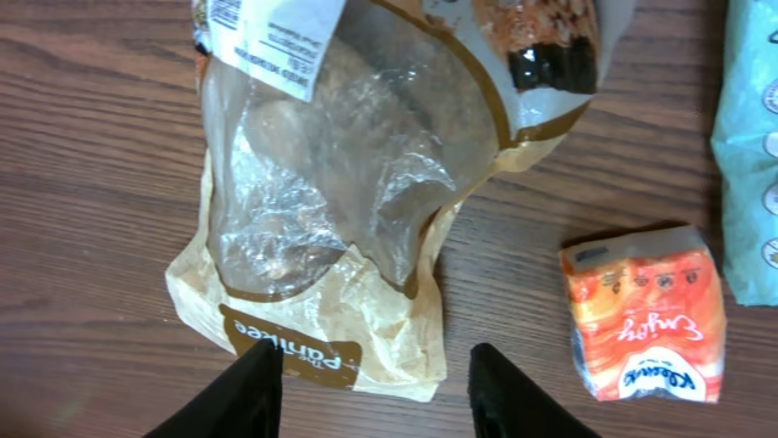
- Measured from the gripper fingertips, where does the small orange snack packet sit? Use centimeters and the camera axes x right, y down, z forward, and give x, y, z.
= (9.6, -1.0, 5.0)
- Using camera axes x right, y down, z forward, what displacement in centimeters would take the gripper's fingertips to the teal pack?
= (11.8, -6.6, 3.3)
